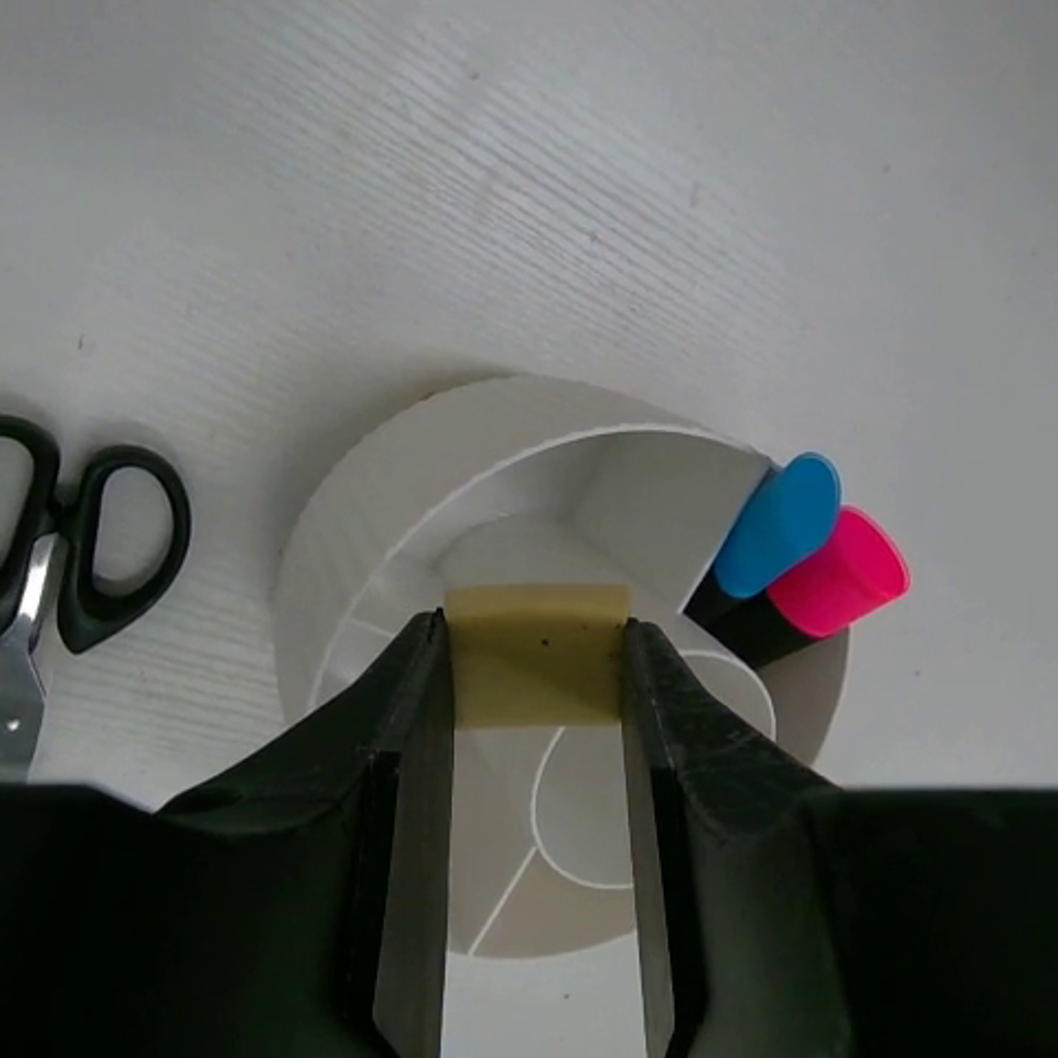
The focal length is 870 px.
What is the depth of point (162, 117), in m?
0.21
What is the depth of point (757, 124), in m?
0.28
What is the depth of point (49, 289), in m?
0.21
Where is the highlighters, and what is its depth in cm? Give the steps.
Pixel: (781, 527)
Endpoints: (739, 518), (789, 568)
Apparent size = √((789 - 739)² + (568 - 518)²) = 71 px
True size ≈ 1.6 cm
Distance from the camera = focal length × true size / apparent size = 870 × 1.6 / 71 = 19.6 cm
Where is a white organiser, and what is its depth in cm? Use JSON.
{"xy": [342, 565], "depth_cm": 18.8}
